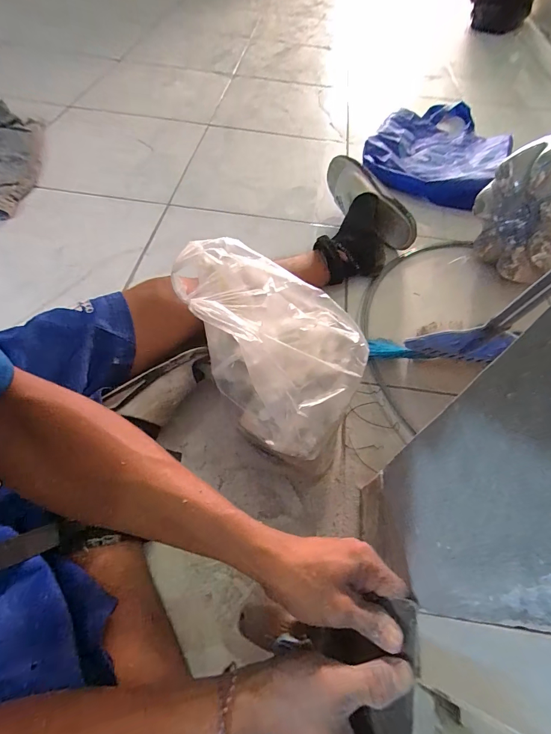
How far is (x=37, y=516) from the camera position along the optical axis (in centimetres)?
36.7

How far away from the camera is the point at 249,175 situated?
0.887 m

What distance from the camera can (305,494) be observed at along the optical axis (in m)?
0.469

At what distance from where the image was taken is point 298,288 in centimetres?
45.8

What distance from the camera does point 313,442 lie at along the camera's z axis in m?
0.394

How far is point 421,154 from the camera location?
38.83 inches

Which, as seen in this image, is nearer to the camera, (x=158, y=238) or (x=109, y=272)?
(x=109, y=272)

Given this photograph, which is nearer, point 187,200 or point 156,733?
point 156,733

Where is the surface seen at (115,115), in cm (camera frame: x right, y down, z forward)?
(-47.9, -75.3, 105.6)

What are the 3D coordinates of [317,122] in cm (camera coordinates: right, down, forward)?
(13.8, -80.2, 114.5)

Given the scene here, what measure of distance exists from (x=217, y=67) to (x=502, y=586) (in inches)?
69.92

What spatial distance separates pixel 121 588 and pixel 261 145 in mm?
1056

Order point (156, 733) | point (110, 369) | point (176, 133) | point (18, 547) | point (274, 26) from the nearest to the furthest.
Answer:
point (156, 733) < point (18, 547) < point (110, 369) < point (176, 133) < point (274, 26)

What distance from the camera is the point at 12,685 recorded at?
0.272 m

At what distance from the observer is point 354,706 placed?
236mm

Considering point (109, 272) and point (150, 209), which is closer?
point (109, 272)

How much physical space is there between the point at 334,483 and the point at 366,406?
0.126 metres

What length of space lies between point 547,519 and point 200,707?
0.252 m

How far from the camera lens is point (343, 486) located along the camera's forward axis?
18.79 inches

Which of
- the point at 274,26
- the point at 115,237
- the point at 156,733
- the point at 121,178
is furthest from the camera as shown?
the point at 274,26

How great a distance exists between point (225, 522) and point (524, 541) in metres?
0.189

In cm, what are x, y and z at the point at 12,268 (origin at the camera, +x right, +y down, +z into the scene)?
(-49.1, -18.5, 66.8)

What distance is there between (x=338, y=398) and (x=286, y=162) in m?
0.791
